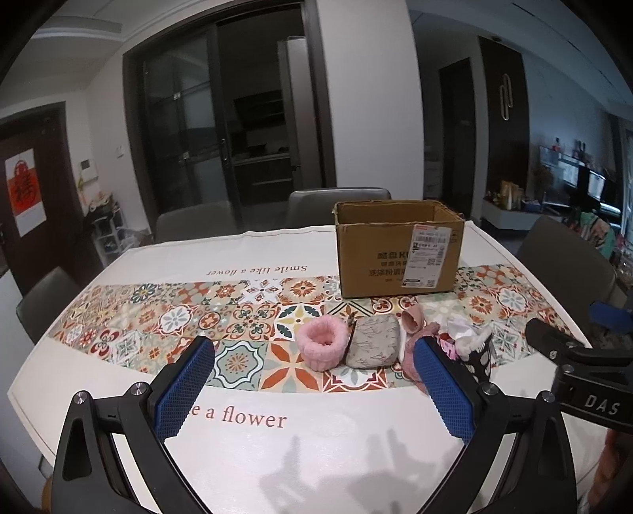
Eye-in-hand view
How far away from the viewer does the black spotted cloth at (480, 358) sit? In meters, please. 0.237 meters
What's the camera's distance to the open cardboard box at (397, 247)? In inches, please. 15.6 inches
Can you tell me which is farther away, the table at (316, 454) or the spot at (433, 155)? the spot at (433, 155)
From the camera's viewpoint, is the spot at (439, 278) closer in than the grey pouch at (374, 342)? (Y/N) N
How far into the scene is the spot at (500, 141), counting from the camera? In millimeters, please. 1732 millimeters
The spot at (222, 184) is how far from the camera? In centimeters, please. 164.6 centimeters
